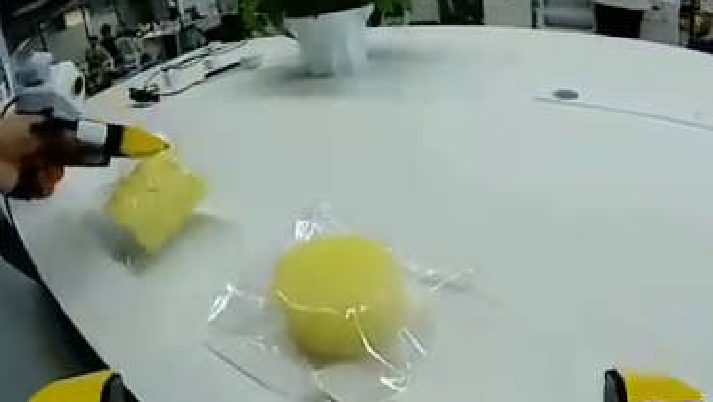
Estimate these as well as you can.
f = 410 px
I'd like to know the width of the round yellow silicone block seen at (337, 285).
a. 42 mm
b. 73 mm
b
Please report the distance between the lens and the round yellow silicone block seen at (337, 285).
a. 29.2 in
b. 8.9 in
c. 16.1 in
b
